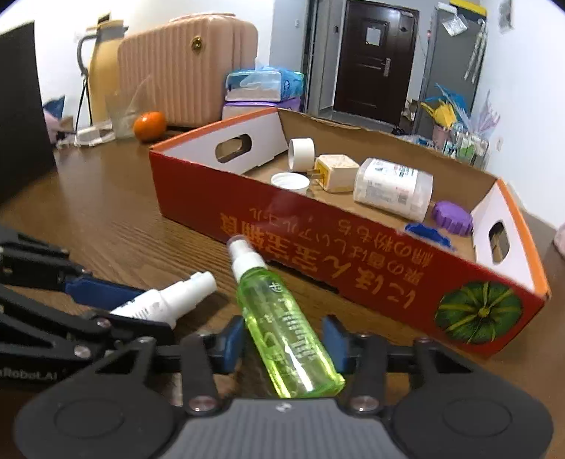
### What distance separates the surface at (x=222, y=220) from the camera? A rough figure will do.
216 mm

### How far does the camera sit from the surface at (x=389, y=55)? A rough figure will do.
3471 mm

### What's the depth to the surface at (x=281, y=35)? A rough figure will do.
2344 mm

